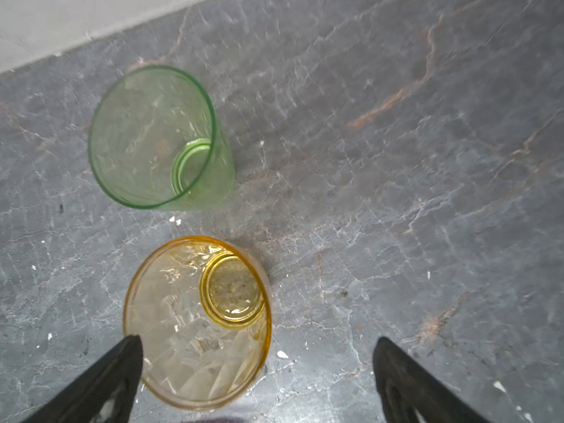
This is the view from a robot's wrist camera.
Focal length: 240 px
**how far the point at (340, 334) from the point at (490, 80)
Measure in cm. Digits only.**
23.5

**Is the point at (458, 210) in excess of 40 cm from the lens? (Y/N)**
N

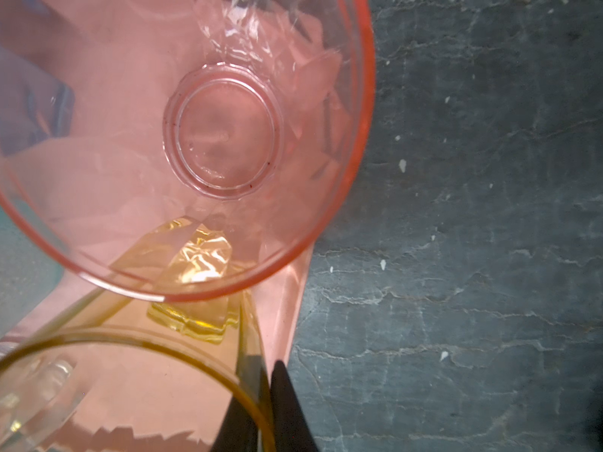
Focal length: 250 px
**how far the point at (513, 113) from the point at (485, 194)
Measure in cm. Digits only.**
4.2

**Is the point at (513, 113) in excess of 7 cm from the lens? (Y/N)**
Y

